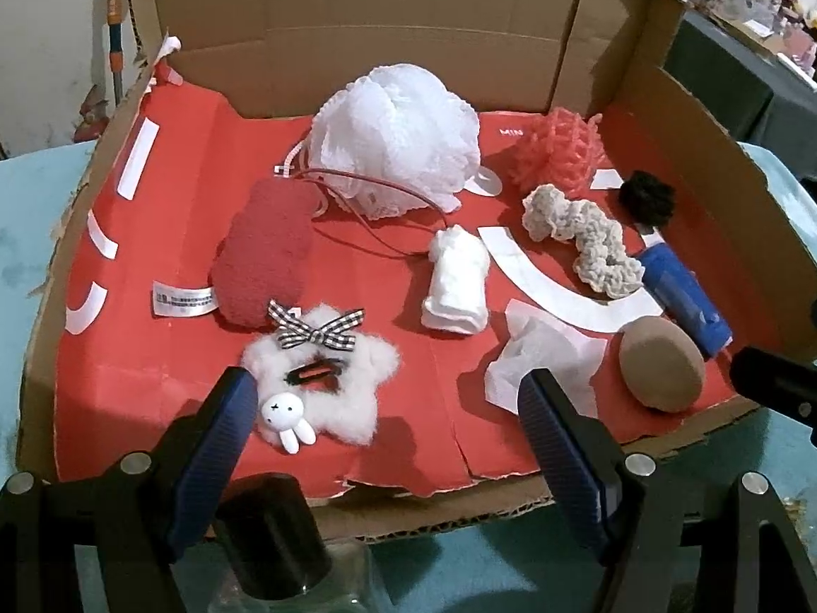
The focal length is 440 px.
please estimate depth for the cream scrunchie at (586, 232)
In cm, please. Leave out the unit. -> 21.1
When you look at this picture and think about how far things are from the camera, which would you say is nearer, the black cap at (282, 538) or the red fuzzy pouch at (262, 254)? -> black cap
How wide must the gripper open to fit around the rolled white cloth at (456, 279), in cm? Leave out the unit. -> 2.4
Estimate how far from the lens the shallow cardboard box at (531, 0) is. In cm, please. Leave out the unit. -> 24.6
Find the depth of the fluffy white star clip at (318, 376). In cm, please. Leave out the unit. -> 16.6
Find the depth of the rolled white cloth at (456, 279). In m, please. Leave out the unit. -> 0.186
